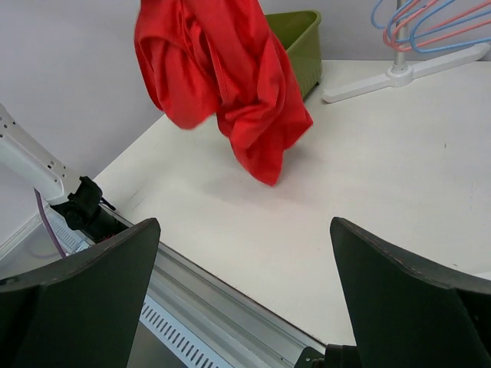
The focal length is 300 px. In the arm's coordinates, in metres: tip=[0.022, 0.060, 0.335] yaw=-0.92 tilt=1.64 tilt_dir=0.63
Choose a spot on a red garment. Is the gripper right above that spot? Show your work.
Red garment: at (210, 55)
Where the gripper would land: below the picture
Error right in the picture ≈ -0.062 m
Error up in the picture ≈ 0.323 m
Picture right, in the arm's axes = (cos(yaw), sin(yaw)) = (cos(-0.92), sin(-0.92)) = (0.606, -0.796)
Picture up, in the arm's axes = (-sin(yaw), cos(yaw)) = (0.796, 0.606)
Move = error right · picture right + error up · picture up = -0.062 · (0.606, -0.796) + 0.323 · (0.796, 0.606) = (0.220, 0.245) m
New position = tip + move = (0.022, 0.060) + (0.220, 0.245) = (0.242, 0.305) m
Distance to move = √(0.220² + 0.245²) = 0.329 m
Lined up (within 0.02 m)? 0.329 ≥ 0.02, so no
